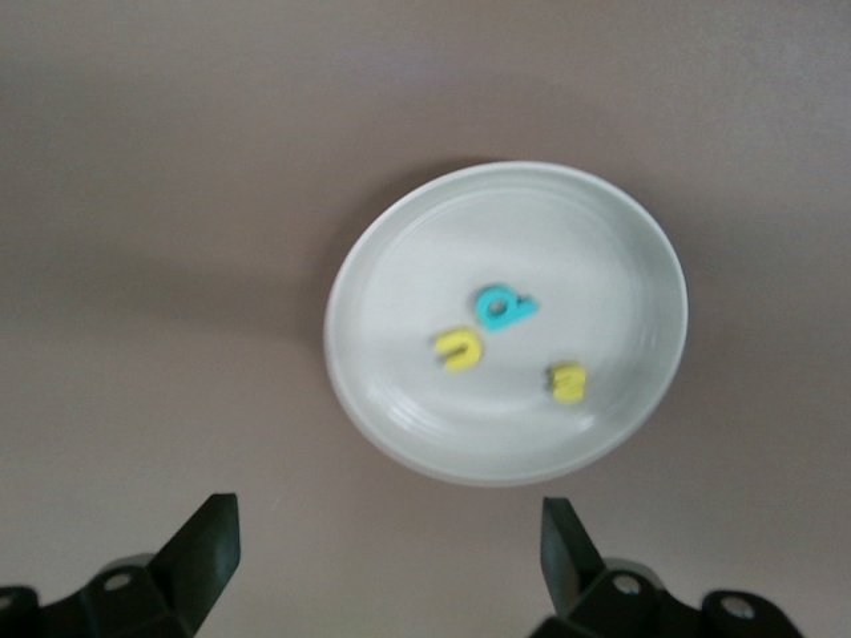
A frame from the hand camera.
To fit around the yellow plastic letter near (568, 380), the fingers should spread 2.0 centimetres.
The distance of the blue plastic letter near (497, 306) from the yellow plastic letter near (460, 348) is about 3.4 centimetres.
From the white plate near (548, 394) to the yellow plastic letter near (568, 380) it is 1.7 centimetres.
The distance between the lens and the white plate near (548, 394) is 32.4 centimetres.
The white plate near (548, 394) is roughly 19.6 centimetres across.
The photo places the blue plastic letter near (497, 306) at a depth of 29.7 centimetres.
